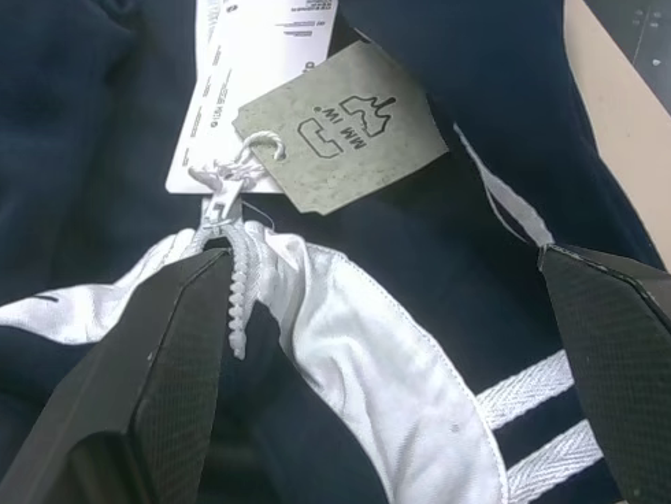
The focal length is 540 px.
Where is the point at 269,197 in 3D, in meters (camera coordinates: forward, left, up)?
(0.184, 0.023, 0.019)

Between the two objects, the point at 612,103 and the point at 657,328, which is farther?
the point at 612,103

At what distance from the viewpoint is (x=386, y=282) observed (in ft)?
0.563

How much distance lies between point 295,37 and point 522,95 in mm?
101

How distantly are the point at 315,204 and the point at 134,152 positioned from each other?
76 mm

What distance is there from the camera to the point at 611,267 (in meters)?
0.081

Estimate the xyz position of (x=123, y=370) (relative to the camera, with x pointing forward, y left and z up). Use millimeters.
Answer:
(63, 25, -14)

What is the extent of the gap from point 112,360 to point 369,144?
0.454 ft

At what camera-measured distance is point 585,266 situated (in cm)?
8.6

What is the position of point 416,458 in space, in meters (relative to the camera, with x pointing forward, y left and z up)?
(0.141, -0.021, -0.053)

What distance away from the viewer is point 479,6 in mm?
170

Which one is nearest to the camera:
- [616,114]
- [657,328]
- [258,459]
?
[657,328]

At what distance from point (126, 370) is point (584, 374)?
0.232 ft

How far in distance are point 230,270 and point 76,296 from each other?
0.059 m

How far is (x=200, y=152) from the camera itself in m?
0.195

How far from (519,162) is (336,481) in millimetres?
103

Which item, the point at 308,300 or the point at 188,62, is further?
the point at 188,62

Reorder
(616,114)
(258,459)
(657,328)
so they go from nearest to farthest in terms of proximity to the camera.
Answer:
(657,328), (258,459), (616,114)

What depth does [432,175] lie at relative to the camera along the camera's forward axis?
0.184 meters

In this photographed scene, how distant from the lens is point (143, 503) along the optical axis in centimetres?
6.2

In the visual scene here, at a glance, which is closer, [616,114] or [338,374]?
[338,374]

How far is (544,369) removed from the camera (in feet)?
0.520

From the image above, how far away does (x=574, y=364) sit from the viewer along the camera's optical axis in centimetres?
9.3
